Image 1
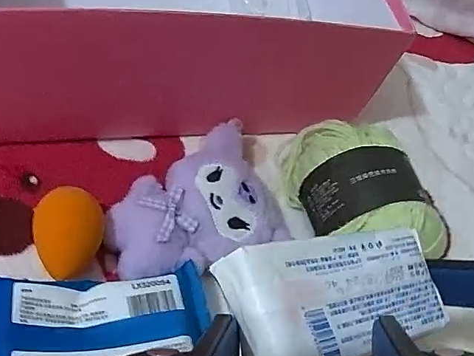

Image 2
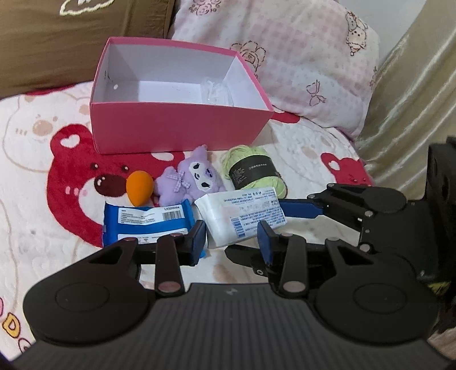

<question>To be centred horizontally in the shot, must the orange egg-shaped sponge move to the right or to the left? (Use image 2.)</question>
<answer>right</answer>
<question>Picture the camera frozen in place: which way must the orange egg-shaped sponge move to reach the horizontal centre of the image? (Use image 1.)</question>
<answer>right</answer>
